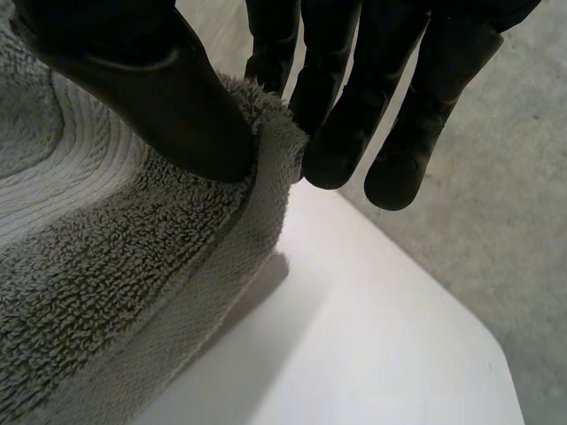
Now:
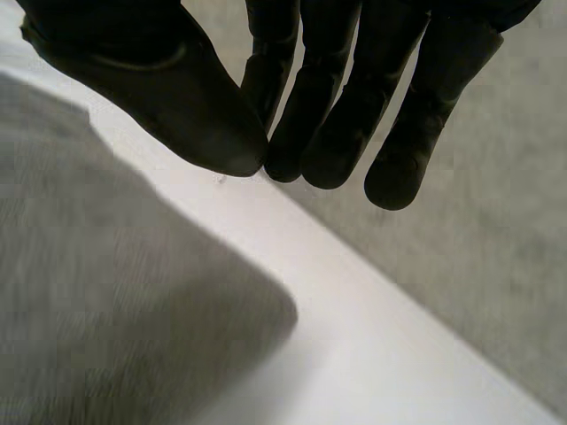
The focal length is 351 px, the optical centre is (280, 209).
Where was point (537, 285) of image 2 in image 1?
[444, 175]
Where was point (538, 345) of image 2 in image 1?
[439, 230]
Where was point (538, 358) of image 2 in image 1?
[438, 241]
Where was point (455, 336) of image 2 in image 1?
[370, 223]
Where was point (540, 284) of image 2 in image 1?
[447, 174]
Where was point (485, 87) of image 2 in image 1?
out of view
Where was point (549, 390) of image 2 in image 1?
[444, 268]
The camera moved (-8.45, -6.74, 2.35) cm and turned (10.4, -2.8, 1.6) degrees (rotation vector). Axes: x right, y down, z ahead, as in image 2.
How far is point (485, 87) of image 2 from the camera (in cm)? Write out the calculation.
Match in image 1: out of view, so can't triangulate
Depth ≈ 47.1 cm
